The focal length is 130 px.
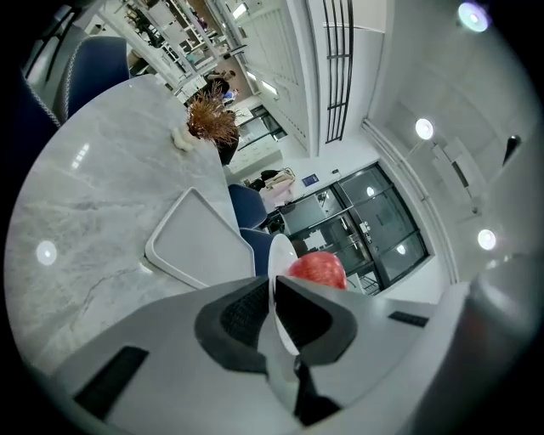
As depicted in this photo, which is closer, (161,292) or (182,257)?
(161,292)

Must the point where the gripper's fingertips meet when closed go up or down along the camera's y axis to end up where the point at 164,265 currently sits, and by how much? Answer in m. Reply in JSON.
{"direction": "down", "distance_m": 0.040}

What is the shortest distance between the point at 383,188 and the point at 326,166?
2.008m

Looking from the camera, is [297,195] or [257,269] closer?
[257,269]

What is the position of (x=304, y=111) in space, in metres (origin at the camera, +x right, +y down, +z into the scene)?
(0.775, -2.432, 2.467)

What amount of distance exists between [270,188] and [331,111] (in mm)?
2634

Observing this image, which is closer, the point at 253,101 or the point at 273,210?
the point at 273,210

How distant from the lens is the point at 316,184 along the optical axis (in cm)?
355.5

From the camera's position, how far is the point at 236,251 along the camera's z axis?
48.6 cm

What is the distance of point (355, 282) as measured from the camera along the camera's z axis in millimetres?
2950

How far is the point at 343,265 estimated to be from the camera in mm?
3141

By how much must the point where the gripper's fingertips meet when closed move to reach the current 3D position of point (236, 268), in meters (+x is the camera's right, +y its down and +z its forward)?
(-0.132, 0.134, 0.324)

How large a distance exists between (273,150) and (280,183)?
1.237m

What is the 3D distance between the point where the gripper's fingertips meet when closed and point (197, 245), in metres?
0.291

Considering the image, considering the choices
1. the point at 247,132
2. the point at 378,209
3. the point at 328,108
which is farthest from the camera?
the point at 247,132

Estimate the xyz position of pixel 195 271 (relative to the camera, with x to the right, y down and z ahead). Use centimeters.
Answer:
(-18.2, 13.4, 27.0)

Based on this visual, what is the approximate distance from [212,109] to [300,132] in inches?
182.72

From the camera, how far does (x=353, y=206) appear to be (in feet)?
11.073

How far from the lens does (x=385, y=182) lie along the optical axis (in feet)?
10.812

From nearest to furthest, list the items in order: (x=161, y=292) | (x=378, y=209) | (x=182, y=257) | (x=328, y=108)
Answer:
(x=161, y=292) → (x=182, y=257) → (x=328, y=108) → (x=378, y=209)

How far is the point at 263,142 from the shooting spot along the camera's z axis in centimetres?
387.5

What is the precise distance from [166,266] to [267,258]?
24.22 inches

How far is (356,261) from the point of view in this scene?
3.069 meters

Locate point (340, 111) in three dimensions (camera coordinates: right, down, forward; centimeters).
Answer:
(187.8, -284.4, 268.4)

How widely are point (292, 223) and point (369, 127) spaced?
4.166 meters

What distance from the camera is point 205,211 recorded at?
40.2 cm

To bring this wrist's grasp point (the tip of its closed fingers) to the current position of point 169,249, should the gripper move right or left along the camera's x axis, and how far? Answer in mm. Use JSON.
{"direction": "left", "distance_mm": 225}
